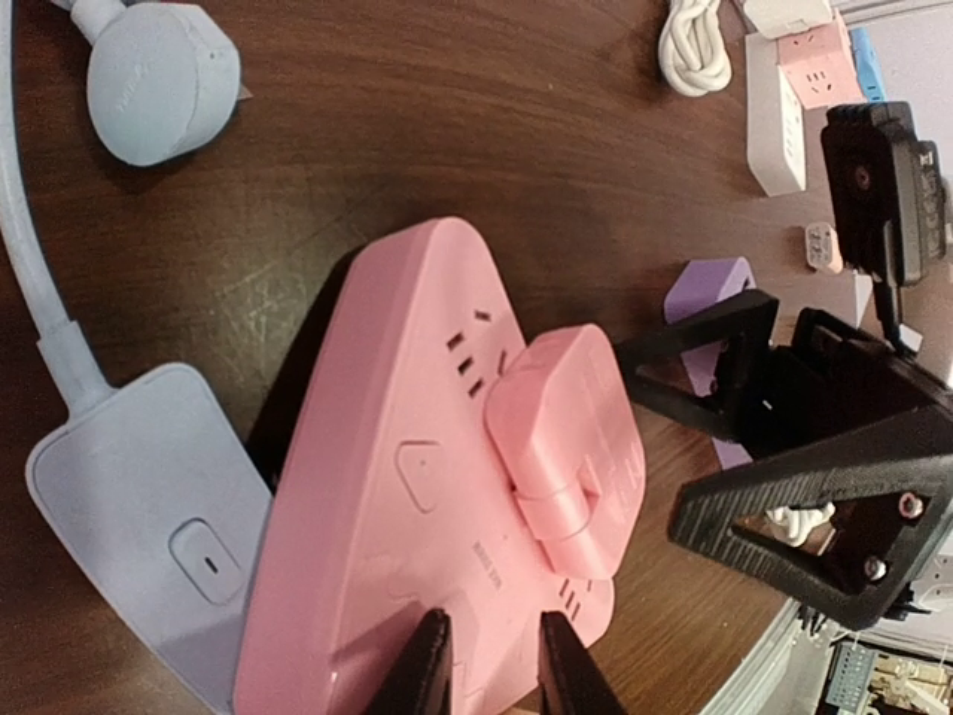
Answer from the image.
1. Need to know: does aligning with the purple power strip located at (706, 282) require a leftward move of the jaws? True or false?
false
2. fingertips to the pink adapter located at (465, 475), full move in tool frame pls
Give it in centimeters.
Measured from the fingertips in the end effector's frame, the pink adapter located at (465, 475) lies 0.7 centimeters to the left, 2.0 centimeters up and 2.8 centimeters forward.
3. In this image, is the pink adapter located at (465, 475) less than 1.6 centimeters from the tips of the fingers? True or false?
false
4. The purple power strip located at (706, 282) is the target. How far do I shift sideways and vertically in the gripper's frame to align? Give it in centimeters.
Move the gripper 10.4 centimeters to the right and 3.3 centimeters up.
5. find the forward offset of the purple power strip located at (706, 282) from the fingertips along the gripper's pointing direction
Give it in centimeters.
Something like 16.5 centimeters.
